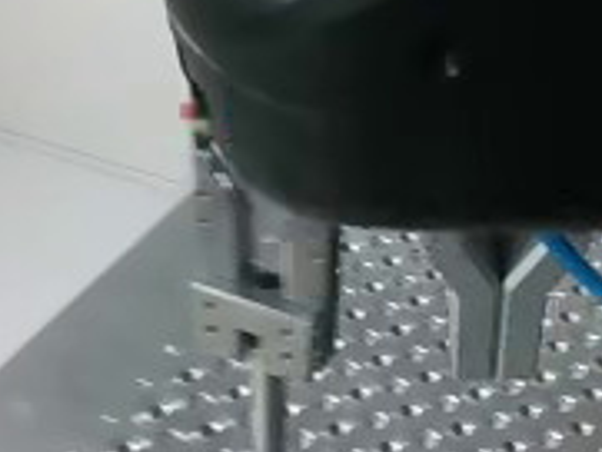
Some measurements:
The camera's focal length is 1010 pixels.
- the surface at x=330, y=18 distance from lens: 3.4 inches
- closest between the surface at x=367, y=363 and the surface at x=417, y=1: The surface at x=417, y=1
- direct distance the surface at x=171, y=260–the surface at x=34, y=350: 2.8 inches
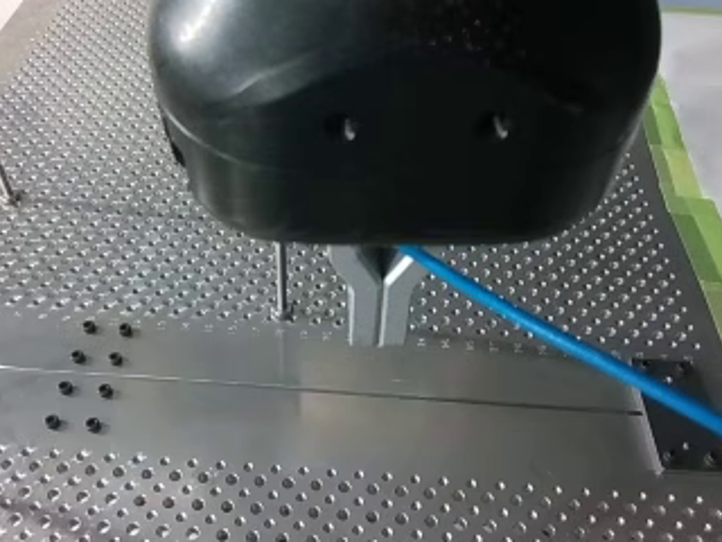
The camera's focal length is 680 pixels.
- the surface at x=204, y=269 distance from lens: 24.2 inches
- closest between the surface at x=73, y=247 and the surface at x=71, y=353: The surface at x=71, y=353
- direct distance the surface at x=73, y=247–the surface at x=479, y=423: 15.5 inches
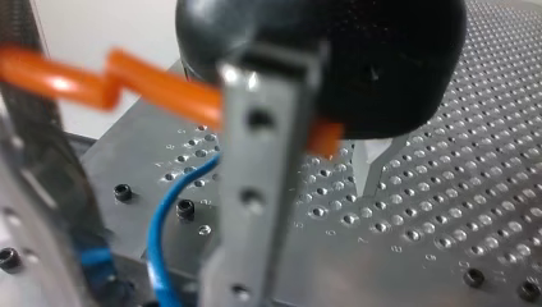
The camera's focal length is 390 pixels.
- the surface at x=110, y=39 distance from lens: 59.1 inches
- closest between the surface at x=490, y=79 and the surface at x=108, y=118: The surface at x=490, y=79
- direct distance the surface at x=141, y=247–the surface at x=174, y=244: 0.7 inches
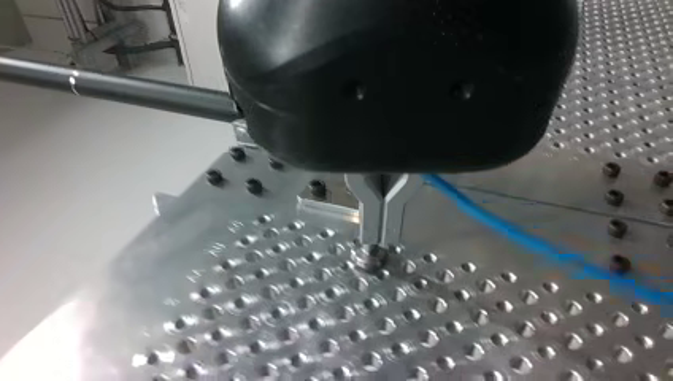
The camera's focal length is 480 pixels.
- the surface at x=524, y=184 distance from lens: 12.1 inches
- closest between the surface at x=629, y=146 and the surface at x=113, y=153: The surface at x=629, y=146
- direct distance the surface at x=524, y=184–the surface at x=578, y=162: 1.9 inches
